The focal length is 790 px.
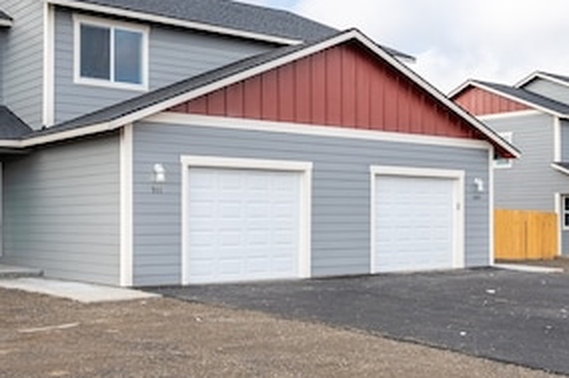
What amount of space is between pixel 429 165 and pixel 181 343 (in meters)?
10.7

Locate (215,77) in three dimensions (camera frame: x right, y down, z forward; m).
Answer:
(-1.32, -2.21, 16.02)

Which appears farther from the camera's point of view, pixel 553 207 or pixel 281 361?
pixel 553 207

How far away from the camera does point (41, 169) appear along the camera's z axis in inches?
690

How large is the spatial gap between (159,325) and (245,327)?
1.11m

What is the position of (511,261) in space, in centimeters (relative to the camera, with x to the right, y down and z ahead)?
(764, 242, 2578)

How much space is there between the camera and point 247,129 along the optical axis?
1585 centimetres

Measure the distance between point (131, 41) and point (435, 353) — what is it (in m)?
12.9

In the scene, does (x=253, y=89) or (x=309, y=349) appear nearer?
(x=309, y=349)

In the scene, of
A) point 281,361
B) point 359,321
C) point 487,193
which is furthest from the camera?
point 487,193

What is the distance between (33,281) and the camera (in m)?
16.2

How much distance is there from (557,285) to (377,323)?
21.8 feet

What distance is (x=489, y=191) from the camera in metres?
19.3

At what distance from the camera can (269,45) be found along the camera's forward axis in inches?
835

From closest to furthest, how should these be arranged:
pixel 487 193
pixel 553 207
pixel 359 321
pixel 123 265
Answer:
pixel 359 321 < pixel 123 265 < pixel 487 193 < pixel 553 207

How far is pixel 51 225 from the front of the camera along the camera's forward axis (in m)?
17.0

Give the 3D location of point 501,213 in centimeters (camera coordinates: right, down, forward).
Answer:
(755, 83, 2674)

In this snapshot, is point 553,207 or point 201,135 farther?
point 553,207

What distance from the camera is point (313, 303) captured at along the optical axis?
12.5m

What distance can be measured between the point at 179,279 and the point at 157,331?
5.10 meters

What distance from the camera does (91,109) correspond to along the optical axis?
18.2 metres

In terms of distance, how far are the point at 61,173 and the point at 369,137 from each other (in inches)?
254

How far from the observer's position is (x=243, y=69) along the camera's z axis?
15816 mm
